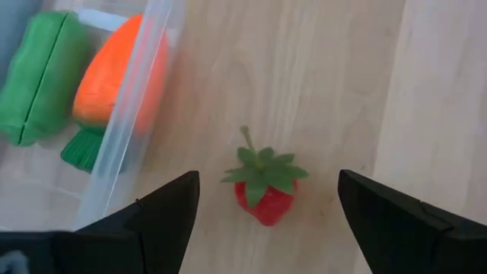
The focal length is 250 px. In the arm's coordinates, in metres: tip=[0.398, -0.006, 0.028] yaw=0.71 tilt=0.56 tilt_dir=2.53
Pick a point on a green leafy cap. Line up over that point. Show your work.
Green leafy cap: at (265, 185)
Spot straight below the gripper: (269, 180)
Offset right in the image ~ -0.002 m
Offset up in the image ~ -0.002 m
Image right, in the arm's axes = (cos(yaw), sin(yaw)) = (cos(0.71), sin(0.71)) = (0.758, 0.652)
Image up, in the arm's axes = (-sin(yaw), cos(yaw)) = (-0.652, 0.758)
Move = offset right * image right + offset up * image up = -0.002 * (0.758, 0.652) + (-0.002) * (-0.652, 0.758) = (0.000, -0.003) m
New position = tip + move = (0.398, -0.006) + (0.000, -0.003) = (0.398, -0.009) m
Length of the move = sqrt(0.000**2 + (-0.003)**2) = 0.003 m
Lined up already (within 0.02 m)? 0.003 < 0.02, so yes
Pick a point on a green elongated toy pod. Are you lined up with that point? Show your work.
Green elongated toy pod: at (34, 72)
Spot straight below the gripper: (269, 180)
Offset right in the image ~ -0.133 m
Offset up in the image ~ 0.062 m
Image right, in the arm's axes = (cos(yaw), sin(yaw)) = (cos(0.71), sin(0.71)) = (0.758, 0.652)
Image up, in the arm's axes = (-sin(yaw), cos(yaw)) = (-0.652, 0.758)
Move = offset right * image right + offset up * image up = -0.133 * (0.758, 0.652) + 0.062 * (-0.652, 0.758) = (-0.141, -0.040) m
New position = tip + move = (0.398, -0.006) + (-0.141, -0.040) = (0.257, -0.046) m
Length of the move = sqrt((-0.141)**2 + (-0.040)**2) = 0.147 m
Lined up (within 0.02 m)? 0.147 >= 0.02, so no
